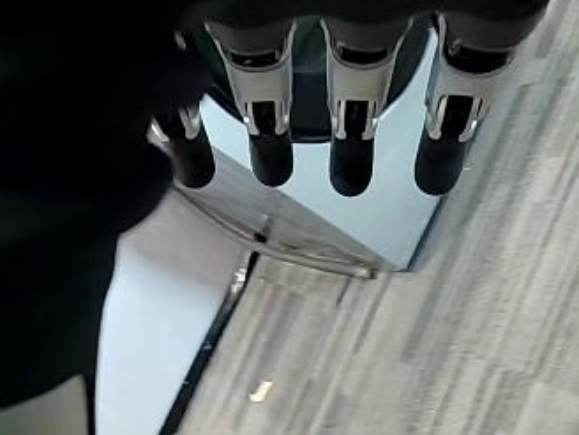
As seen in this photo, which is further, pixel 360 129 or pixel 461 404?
pixel 461 404

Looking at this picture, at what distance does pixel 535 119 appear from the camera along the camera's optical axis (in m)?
0.871

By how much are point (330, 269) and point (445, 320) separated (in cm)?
31.1

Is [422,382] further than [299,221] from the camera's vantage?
No

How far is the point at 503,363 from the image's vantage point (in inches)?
28.04

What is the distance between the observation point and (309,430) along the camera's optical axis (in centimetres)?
93.5

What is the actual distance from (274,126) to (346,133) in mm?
22

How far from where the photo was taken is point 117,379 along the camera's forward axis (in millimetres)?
1188

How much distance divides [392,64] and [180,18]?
0.282ft

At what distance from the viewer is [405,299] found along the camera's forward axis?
0.904 meters

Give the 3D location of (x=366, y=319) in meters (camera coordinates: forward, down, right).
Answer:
(0.951, 0.176, 0.134)

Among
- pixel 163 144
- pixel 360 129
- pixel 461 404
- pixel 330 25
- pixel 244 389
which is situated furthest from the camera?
pixel 244 389

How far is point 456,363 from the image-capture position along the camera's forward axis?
770mm

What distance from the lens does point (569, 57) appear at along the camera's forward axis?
2.879 feet

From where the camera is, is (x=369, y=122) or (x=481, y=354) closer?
(x=369, y=122)

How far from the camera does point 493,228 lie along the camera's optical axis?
0.832 meters

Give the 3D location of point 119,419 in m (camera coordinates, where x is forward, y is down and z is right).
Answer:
(1.202, 0.450, -0.382)

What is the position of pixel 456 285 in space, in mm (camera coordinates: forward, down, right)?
(838, 103, 255)

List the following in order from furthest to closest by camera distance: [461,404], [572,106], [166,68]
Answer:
1. [572,106]
2. [461,404]
3. [166,68]

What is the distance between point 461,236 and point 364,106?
29.84 inches

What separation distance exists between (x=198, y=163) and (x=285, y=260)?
105.0cm

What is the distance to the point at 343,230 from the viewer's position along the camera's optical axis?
84.4 centimetres

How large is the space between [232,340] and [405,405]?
0.541m
